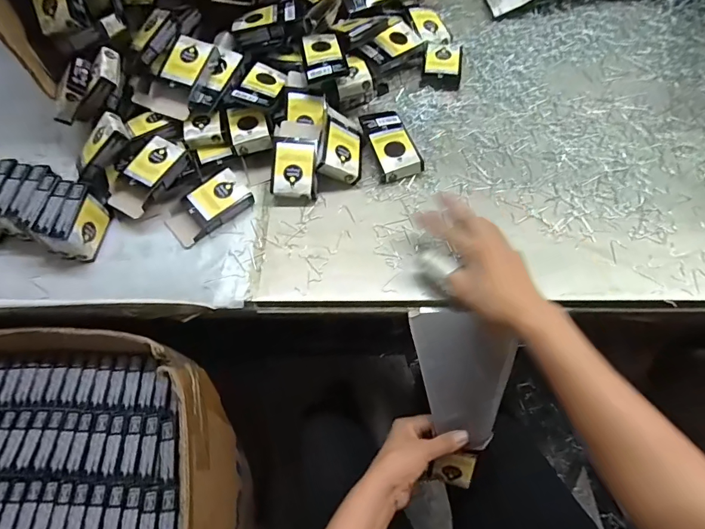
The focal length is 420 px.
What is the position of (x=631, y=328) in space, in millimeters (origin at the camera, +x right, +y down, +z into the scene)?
(571, 131, 870)

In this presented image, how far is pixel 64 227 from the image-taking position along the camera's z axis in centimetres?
43.9

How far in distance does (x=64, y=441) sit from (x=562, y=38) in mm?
857

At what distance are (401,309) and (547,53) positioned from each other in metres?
0.455

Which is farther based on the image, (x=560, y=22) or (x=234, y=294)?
(x=560, y=22)

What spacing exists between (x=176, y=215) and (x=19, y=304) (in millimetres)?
195

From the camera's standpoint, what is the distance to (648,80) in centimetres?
58.6

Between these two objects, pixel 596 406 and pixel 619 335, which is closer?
pixel 596 406

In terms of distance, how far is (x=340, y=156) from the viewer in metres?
0.502

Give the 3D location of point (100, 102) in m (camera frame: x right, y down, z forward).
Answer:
(-0.311, -0.199, 0.507)

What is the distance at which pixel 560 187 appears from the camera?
506 mm

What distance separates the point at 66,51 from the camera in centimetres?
50.5

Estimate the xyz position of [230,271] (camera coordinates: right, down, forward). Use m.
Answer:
(-0.139, 0.008, 0.472)

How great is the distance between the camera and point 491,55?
0.615m

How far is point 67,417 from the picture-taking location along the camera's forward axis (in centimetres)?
48.5

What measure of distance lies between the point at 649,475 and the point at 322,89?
0.528 m

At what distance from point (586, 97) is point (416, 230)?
0.318 meters

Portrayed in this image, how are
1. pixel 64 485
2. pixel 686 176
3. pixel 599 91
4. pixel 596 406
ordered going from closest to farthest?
pixel 596 406, pixel 64 485, pixel 686 176, pixel 599 91

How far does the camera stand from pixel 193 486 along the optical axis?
0.416 meters

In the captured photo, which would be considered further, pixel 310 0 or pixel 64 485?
pixel 310 0

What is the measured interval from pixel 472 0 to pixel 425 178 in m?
0.386

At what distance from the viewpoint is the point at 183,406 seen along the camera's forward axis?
0.435 metres

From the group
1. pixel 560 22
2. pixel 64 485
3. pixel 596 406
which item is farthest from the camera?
pixel 560 22
